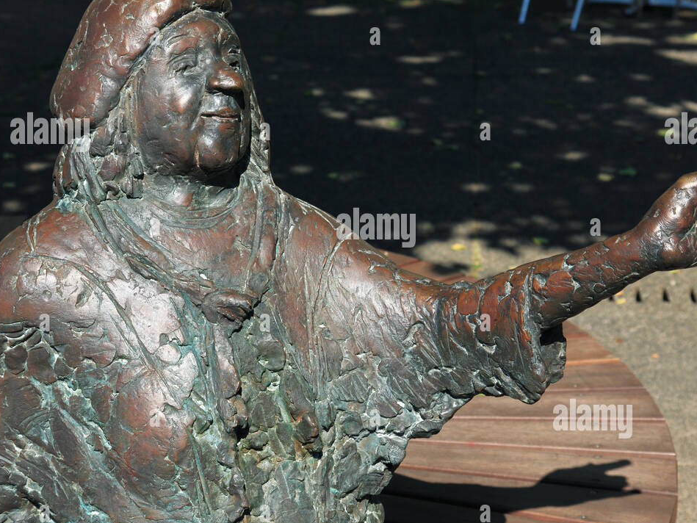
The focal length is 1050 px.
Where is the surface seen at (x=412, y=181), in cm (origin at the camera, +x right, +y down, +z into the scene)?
(41, -51, 668)

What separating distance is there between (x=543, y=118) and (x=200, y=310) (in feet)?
19.1

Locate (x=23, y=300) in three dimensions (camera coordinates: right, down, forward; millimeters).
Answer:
(-649, 79, 2127)

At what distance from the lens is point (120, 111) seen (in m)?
2.12

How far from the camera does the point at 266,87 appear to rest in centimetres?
828

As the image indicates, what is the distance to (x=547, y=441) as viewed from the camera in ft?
10.6

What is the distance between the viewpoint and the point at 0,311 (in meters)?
2.14

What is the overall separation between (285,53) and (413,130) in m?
2.06

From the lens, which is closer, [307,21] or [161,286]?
[161,286]

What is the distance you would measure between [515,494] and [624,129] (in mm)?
4904

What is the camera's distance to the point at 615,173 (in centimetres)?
673

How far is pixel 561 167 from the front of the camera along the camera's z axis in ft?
22.5

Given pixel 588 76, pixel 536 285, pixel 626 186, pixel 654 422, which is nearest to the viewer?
pixel 536 285

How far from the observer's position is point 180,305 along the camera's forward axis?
2178mm

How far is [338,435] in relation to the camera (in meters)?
2.38

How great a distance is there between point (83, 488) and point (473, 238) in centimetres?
408

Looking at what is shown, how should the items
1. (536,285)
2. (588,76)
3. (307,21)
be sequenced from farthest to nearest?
(307,21), (588,76), (536,285)

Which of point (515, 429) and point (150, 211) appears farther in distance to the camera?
point (515, 429)

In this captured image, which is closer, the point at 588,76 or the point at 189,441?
the point at 189,441

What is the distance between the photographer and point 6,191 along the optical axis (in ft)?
21.2

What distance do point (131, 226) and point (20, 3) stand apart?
896 cm

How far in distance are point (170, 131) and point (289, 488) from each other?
0.80 meters

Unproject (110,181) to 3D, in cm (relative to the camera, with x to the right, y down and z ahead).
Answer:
(-48, -16, 216)
